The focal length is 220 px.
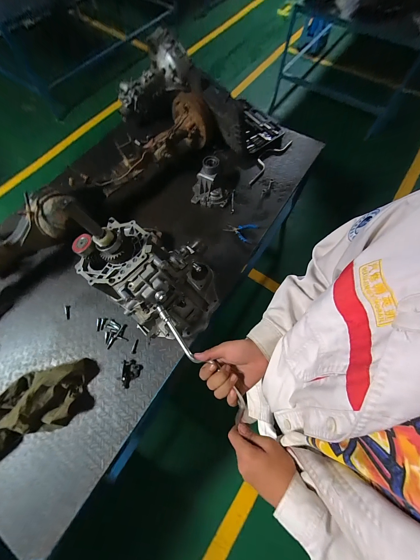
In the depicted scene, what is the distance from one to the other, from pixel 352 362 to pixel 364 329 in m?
0.038

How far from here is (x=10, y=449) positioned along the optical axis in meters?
0.699

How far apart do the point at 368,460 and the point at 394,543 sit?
0.053m

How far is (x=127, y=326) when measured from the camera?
0.848 meters

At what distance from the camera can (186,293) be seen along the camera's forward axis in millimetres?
738

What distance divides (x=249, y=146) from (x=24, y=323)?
1323 mm

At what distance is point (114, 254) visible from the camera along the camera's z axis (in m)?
0.506

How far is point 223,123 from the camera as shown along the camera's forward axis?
100.1cm

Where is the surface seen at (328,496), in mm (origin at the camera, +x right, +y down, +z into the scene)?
(131, 239, 241)

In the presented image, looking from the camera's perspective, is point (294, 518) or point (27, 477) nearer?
point (294, 518)

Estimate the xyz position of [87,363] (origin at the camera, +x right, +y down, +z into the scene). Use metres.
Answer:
(-0.438, 0.298, 0.782)

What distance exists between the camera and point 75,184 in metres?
0.845

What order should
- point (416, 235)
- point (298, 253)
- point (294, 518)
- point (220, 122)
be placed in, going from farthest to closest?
point (298, 253), point (220, 122), point (294, 518), point (416, 235)

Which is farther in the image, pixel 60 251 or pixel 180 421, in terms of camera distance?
pixel 180 421

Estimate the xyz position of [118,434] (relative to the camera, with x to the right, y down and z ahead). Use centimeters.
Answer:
(-30.0, 50.8, 72.1)

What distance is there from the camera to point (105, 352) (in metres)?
0.816

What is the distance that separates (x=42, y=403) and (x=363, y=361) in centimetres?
88.7

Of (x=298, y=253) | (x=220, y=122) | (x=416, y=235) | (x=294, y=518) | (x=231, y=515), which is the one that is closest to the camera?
(x=416, y=235)

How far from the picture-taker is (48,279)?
3.172 feet

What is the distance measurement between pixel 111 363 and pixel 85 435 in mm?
224

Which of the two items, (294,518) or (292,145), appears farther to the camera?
(292,145)

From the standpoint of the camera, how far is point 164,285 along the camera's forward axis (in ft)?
1.764

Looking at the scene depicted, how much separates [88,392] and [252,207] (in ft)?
3.376
